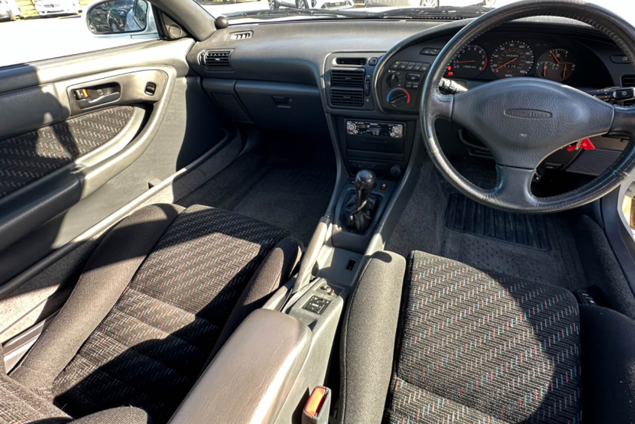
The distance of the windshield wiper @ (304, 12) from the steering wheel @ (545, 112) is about 78.9 cm.
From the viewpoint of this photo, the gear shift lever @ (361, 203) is 94.1 cm away.
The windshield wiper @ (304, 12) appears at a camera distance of 122.0 cm.
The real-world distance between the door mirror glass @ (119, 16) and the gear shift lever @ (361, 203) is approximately 86.4 cm.
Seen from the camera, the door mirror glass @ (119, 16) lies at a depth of 118.1 cm.
